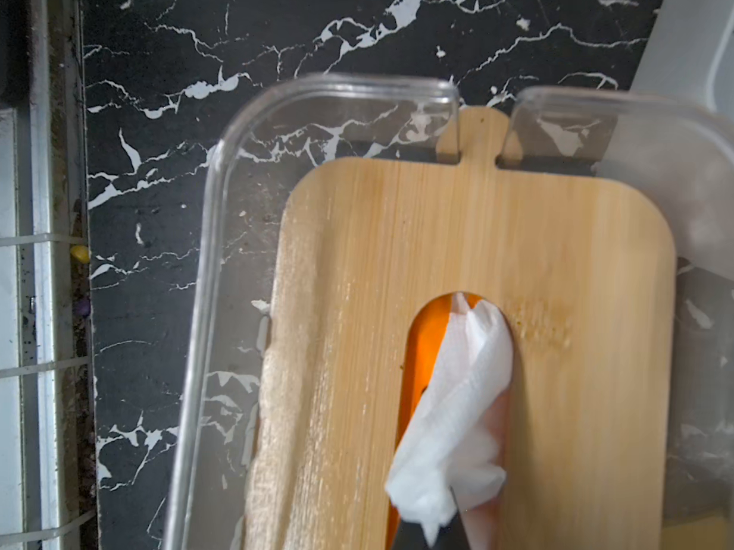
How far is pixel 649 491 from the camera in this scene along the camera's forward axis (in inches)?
3.50

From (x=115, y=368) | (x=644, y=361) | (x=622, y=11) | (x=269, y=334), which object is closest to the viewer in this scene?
(x=644, y=361)

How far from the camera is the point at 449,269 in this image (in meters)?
0.108

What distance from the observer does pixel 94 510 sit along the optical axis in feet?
0.760

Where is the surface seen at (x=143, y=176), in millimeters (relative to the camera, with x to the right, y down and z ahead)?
(-111, -47, 226)

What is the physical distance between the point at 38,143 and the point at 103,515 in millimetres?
181

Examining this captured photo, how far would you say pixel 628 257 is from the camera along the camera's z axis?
94mm

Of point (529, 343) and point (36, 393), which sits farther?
point (36, 393)

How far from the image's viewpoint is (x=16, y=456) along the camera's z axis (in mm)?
229

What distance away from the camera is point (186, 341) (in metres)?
0.212

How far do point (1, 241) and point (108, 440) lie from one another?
0.114 m

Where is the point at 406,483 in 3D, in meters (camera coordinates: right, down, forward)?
(0.009, 0.042, 0.086)

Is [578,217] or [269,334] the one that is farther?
[269,334]

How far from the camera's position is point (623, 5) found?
17.6cm

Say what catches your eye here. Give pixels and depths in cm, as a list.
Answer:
- slotted wooden lid (588, 347): 9.6 cm

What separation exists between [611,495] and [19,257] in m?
0.285

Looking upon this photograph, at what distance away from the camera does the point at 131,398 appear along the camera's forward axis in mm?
217

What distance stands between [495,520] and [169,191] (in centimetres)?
20.5
